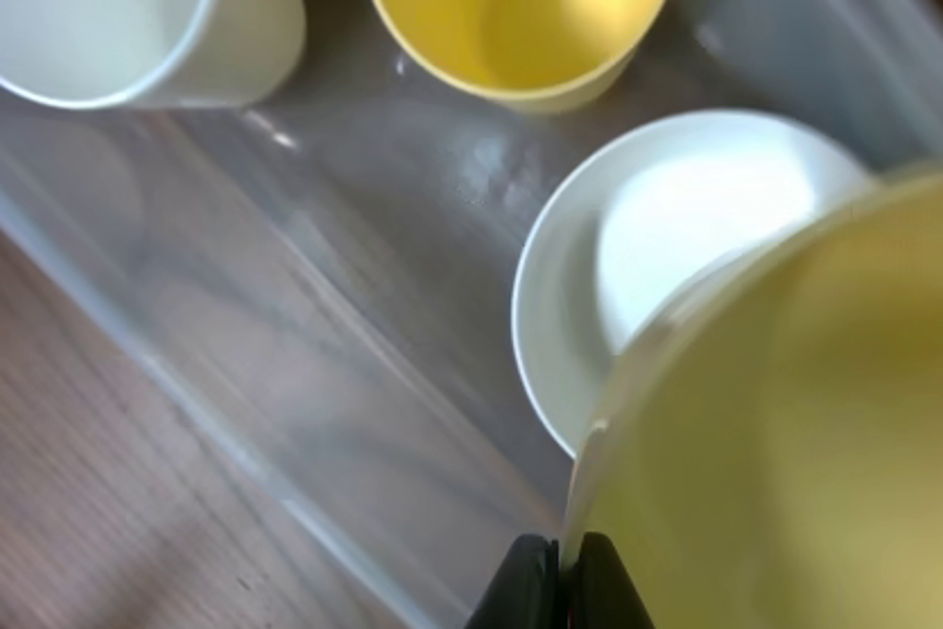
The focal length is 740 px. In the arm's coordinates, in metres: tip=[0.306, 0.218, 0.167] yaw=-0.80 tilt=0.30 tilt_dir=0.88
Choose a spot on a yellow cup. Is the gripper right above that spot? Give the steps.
Yellow cup: pixel (518, 1)
Going straight down, the gripper lands at: (552, 594)
Gap right in the image ≈ -0.019 m
Gap up in the image ≈ 0.124 m
Image right, in the arm's axes = (cos(yaw), sin(yaw)) = (cos(-0.80), sin(-0.80)) = (0.697, -0.717)
Image up, in the arm's axes = (-sin(yaw), cos(yaw)) = (0.717, 0.697)
Move = gap right · image right + gap up · image up = -0.019 · (0.697, -0.717) + 0.124 · (0.717, 0.697) = (0.076, 0.100) m
Goal = tip + move = (0.306, 0.218) + (0.076, 0.100) = (0.382, 0.318) m
Distance to move = √(0.076² + 0.100²) = 0.126 m
Lined up (within 0.02 m)? 0.126 ≥ 0.02, so no
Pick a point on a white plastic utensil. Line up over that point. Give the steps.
White plastic utensil: pixel (105, 12)
Going straight down, the gripper lands at: (552, 594)
Gap right in the image ≈ -0.134 m
Gap up in the image ≈ 0.108 m
Image right, in the arm's axes = (cos(yaw), sin(yaw)) = (cos(-0.80), sin(-0.80)) = (0.697, -0.717)
Image up, in the arm's axes = (-sin(yaw), cos(yaw)) = (0.717, 0.697)
Move = gap right · image right + gap up · image up = -0.134 · (0.697, -0.717) + 0.108 · (0.717, 0.697) = (-0.016, 0.171) m
Goal = tip + move = (0.306, 0.218) + (-0.016, 0.171) = (0.290, 0.389) m
Distance to move = √((-0.016)² + 0.171²) = 0.172 m
Lined up before the move (within 0.02 m)? 0.172 ≥ 0.02, so no
